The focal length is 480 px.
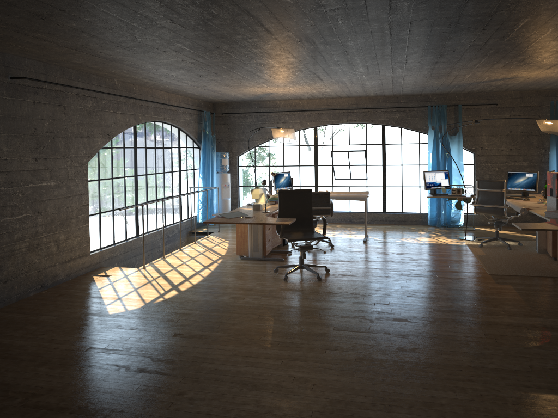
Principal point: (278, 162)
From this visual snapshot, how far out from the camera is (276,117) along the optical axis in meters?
9.93

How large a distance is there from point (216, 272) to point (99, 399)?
300 centimetres

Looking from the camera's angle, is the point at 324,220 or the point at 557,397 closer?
the point at 557,397

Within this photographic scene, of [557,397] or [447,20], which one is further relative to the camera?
[447,20]

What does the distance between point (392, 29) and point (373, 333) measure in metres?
2.54

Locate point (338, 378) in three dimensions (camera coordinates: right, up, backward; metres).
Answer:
(0.39, -1.42, -3.16)

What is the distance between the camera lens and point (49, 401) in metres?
2.93

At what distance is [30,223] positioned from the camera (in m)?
5.10

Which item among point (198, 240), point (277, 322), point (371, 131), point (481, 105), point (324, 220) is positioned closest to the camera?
point (277, 322)

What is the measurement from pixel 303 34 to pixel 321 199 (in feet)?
11.7

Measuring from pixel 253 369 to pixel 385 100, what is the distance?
7.03 metres

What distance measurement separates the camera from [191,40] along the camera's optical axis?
4.35 metres

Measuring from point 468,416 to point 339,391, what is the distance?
751 millimetres

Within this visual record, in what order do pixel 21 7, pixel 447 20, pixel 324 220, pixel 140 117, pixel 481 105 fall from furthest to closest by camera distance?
1. pixel 481 105
2. pixel 140 117
3. pixel 324 220
4. pixel 447 20
5. pixel 21 7

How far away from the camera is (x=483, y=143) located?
29.6 ft

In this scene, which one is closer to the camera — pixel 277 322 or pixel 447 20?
pixel 447 20

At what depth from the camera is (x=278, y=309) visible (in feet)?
14.9

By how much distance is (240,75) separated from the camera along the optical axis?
6.51 meters

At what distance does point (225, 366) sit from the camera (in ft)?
11.1

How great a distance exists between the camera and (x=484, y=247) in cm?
710

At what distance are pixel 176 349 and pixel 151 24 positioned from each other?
8.30 feet

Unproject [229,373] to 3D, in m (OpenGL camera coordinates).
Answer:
(-0.33, -1.43, -3.26)

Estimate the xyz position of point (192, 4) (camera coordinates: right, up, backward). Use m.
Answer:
(-0.60, 1.08, -3.30)
